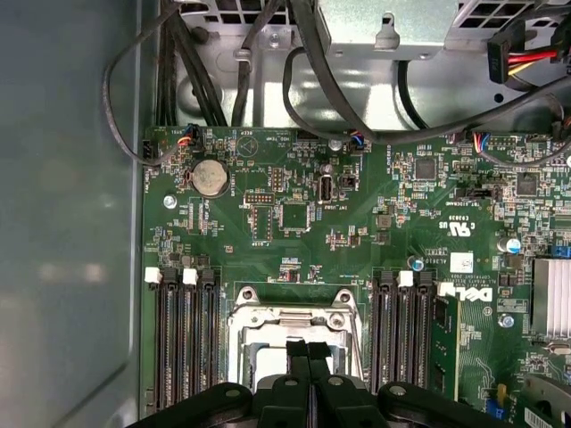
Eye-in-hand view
Q: Estimate, in the real 3D scene, the distance from the spot at (23,358) to the board at (294,214). Give it in millimeters. Just the number.
A: 136
Q: What is the depth value of the board at (294,214) (millimeters)? Just the number.
A: 203
Q: Can you see whether the spot at (424,234) or the spot at (42,129) is farther from the camera?
A: spot at (424,234)
Q: Checking: how far is the spot at (23,358) from my camera right now (millimeters)? Just the number.
A: 120
Q: Determine the distance from the spot at (461,359) to the spot at (351,413). Give it in millimeters. Just the number.
A: 142
Q: Estimate depth: the spot at (351,413). Give it in millimeters. Just the number.
A: 91
